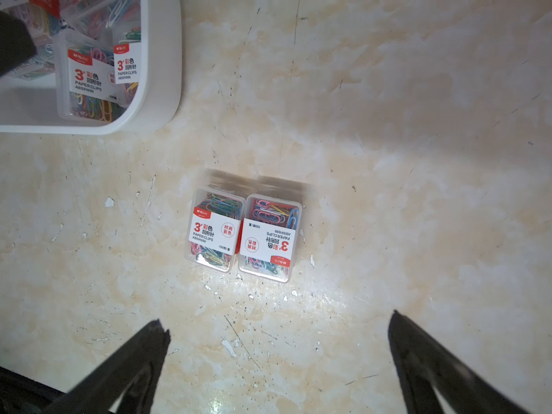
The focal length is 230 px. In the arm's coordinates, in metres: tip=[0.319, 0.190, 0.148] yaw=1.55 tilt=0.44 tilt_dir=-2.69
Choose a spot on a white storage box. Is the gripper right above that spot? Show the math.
White storage box: at (14, 105)
Spot straight below the gripper: (308, 245)
Gap right in the picture ≈ -0.342 m
Gap up in the picture ≈ 0.140 m
Picture right, in the arm's axes = (cos(yaw), sin(yaw)) = (cos(1.55), sin(1.55)) = (0.021, 1.000)
Picture up, in the arm's axes = (-sin(yaw), cos(yaw)) = (-1.000, 0.021)
Move = gap right * picture right + gap up * picture up = -0.342 * (0.021, 1.000) + 0.140 * (-1.000, 0.021) = (-0.147, -0.339) m
New position = tip + move = (0.319, 0.190) + (-0.147, -0.339) = (0.172, -0.149) m
Length of the move = sqrt((-0.147)^2 + (-0.339)^2) = 0.369 m
Lined up (within 0.02 m)? 0.369 >= 0.02, so no
